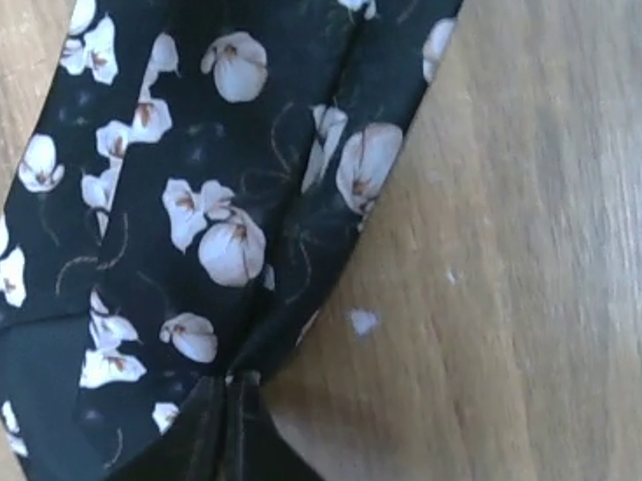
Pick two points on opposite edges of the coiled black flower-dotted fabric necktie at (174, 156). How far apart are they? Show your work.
Real size ≈ 7.3 cm
Opposite edges: (42, 109), (363, 224)
Size in pixels = √((363 − 42)² + (224 − 109)²) = 341 px
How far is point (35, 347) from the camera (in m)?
0.153
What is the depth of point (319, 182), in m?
0.129
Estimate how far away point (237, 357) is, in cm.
14.1
